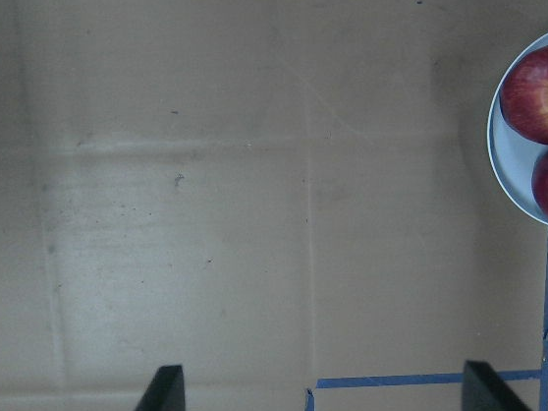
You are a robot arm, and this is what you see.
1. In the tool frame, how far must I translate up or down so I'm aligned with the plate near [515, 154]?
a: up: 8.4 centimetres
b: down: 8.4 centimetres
a
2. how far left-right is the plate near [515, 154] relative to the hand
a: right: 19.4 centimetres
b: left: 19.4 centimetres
a
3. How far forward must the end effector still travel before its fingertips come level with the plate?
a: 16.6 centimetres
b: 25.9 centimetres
b
